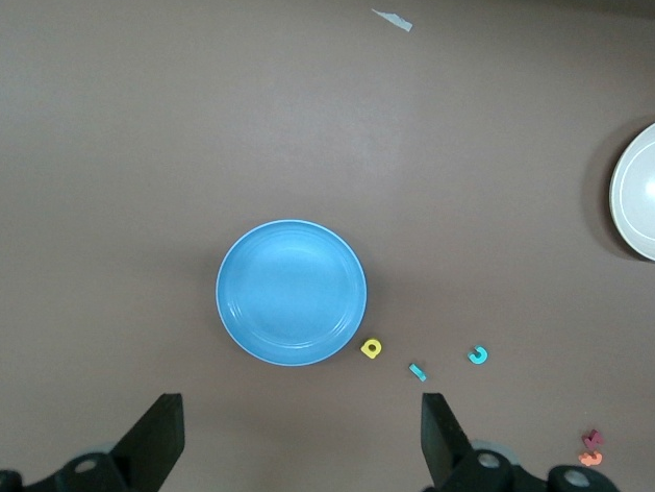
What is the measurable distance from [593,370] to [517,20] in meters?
0.493

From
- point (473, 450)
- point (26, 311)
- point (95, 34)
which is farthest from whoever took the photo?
point (26, 311)

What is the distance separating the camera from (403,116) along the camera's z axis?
0.525m

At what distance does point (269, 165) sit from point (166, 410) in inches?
16.91

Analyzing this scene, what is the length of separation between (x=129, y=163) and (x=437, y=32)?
432mm

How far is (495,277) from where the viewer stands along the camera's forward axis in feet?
1.825

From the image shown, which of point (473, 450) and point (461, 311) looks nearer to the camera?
point (473, 450)

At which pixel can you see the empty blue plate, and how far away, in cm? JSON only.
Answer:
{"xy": [243, 318], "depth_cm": 55.0}

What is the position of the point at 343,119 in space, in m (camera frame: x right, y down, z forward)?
(0.020, -0.164, 0.525)

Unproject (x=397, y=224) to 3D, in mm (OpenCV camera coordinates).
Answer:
(94, -29, 545)

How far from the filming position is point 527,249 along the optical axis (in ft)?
1.809

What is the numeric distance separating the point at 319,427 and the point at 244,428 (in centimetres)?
10.9

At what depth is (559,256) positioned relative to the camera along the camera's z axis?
1.815 ft

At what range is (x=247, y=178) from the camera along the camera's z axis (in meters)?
0.534

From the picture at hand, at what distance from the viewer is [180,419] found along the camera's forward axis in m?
0.147

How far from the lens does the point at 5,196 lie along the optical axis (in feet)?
1.749

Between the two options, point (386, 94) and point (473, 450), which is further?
point (386, 94)

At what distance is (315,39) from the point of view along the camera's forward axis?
511mm
